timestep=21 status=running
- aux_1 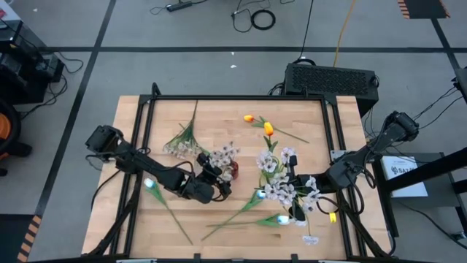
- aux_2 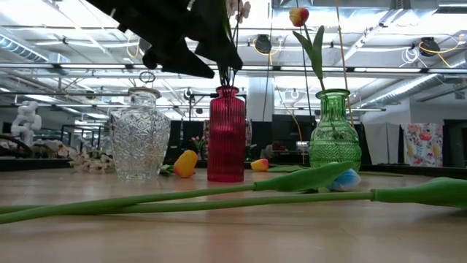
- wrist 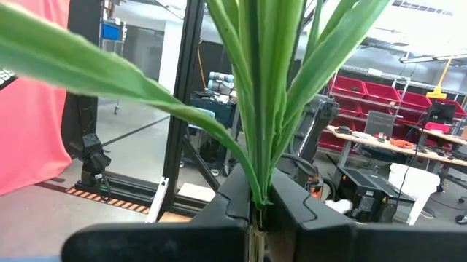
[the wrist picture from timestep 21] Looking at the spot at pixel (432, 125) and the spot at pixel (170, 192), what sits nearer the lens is the spot at pixel (170, 192).
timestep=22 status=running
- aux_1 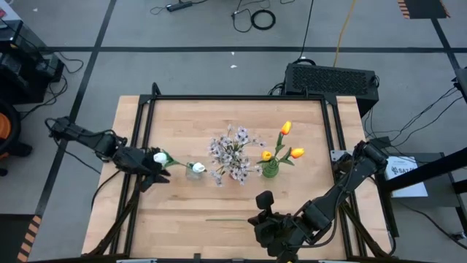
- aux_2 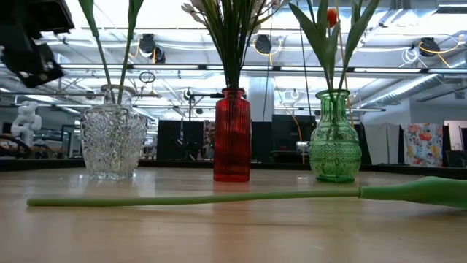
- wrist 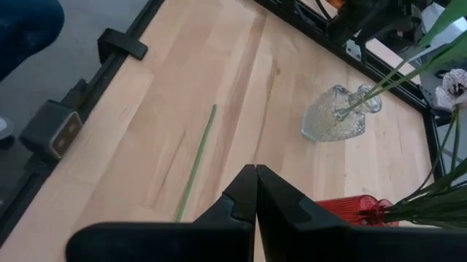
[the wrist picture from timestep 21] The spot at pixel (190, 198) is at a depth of 73 cm.
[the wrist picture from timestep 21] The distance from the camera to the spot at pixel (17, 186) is 187 cm.
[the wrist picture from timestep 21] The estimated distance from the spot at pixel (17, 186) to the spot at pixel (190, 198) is 197 cm.
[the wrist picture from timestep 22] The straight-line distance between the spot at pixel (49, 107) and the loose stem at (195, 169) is 17 cm.
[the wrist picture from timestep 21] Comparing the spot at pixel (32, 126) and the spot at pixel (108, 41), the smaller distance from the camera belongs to the spot at pixel (32, 126).
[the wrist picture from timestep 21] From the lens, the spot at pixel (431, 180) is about 228 cm away.
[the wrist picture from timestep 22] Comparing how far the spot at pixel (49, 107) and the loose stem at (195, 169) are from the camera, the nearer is the spot at pixel (49, 107).
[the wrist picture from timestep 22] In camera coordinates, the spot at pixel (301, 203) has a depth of 7 cm.
